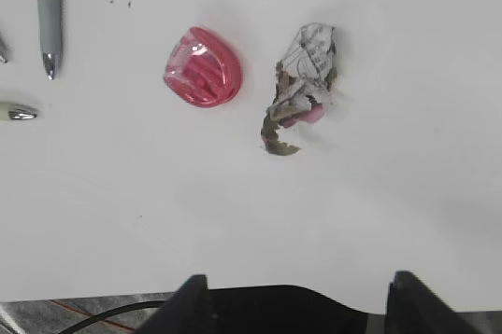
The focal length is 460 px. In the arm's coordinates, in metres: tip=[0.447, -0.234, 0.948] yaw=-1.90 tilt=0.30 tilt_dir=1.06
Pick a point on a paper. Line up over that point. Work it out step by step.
Paper: at (306, 72)
Spot straight below the gripper: (369, 139)
Offset right in the picture: about -0.035 m
Offset up in the picture: about 0.038 m
Picture right, in the arm's axes = (cos(yaw), sin(yaw)) = (cos(-1.90), sin(-1.90)) = (-0.323, -0.946)
Picture up, in the arm's axes = (-sin(yaw), cos(yaw)) = (0.946, -0.323)
Move = offset right * picture right + offset up * picture up = -0.035 * (-0.323, -0.946) + 0.038 * (0.946, -0.323) = (0.047, 0.021) m
Target = tip + move = (0.447, -0.234) + (0.047, 0.021) = (0.494, -0.213) m
Distance to move = sqrt(0.047^2 + 0.021^2) = 0.051 m
Already lined up (within 0.02 m)? 0.051 >= 0.02, so no
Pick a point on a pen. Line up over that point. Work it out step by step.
Pen: at (47, 42)
Spot straight below the gripper: (369, 139)
Offset right in the picture: about -0.195 m
Offset up in the picture: about 0.049 m
Picture right, in the arm's axes = (cos(yaw), sin(yaw)) = (cos(-1.90), sin(-1.90)) = (-0.323, -0.946)
Picture up, in the arm's axes = (-sin(yaw), cos(yaw)) = (0.946, -0.323)
Move = offset right * picture right + offset up * picture up = -0.195 * (-0.323, -0.946) + 0.049 * (0.946, -0.323) = (0.109, 0.169) m
Target = tip + move = (0.447, -0.234) + (0.109, 0.169) = (0.556, -0.065) m
Distance to move = sqrt(0.109^2 + 0.169^2) = 0.201 m
Already lined up (within 0.02 m)? 0.201 >= 0.02, so no
